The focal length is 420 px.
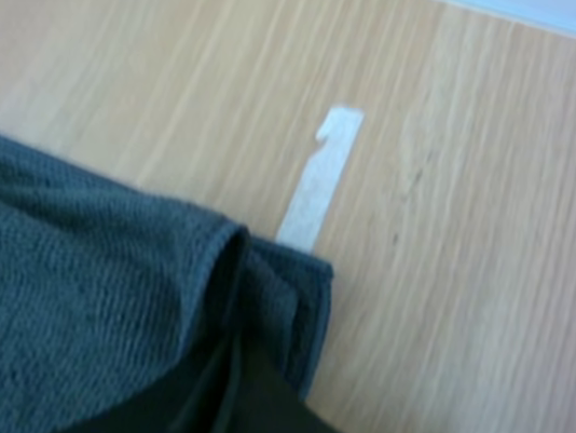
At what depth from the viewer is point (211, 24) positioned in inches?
6.21

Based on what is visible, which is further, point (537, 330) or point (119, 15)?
point (119, 15)

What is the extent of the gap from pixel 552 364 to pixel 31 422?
149 mm

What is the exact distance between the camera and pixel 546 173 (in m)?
0.137

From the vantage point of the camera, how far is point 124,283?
0.394 feet

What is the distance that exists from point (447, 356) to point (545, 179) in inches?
2.60

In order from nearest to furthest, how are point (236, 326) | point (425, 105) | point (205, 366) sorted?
1. point (205, 366)
2. point (236, 326)
3. point (425, 105)

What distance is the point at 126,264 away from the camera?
0.123 metres

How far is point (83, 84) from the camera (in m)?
0.153

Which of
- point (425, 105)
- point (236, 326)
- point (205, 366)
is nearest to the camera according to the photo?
point (205, 366)

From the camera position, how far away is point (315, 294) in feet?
0.408

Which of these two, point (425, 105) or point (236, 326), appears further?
point (425, 105)

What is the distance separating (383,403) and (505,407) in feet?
0.114

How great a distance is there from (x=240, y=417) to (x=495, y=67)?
14.3cm

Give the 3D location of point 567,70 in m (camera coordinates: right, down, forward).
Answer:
(0.097, -0.050, 0.147)

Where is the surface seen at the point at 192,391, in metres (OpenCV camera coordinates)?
(-0.017, 0.032, 0.075)

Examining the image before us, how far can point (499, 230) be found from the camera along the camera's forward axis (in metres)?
0.133

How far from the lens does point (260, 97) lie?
0.487 feet

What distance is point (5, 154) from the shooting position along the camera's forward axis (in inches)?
5.57

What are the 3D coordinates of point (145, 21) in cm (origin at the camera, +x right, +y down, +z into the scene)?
(-5.4, -7.4, 15.9)

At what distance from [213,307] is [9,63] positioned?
0.407ft
